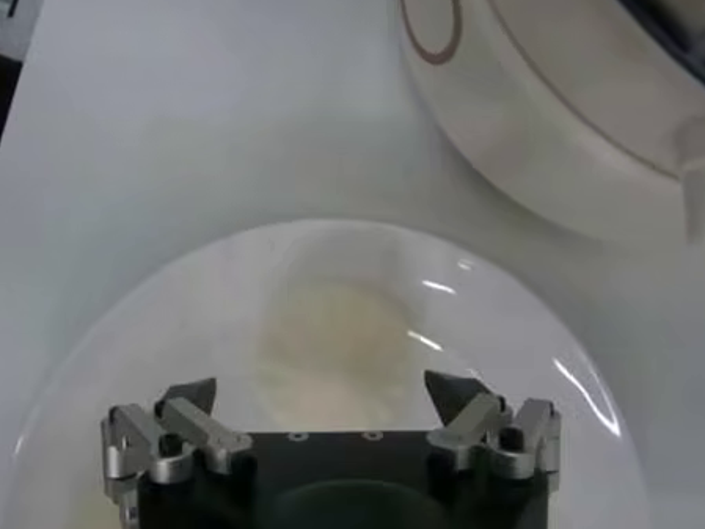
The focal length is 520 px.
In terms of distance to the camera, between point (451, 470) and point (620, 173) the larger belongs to point (620, 173).
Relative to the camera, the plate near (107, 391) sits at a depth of 234mm.
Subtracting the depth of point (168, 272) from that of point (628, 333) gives 71mm.
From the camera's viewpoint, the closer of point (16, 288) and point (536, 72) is point (536, 72).
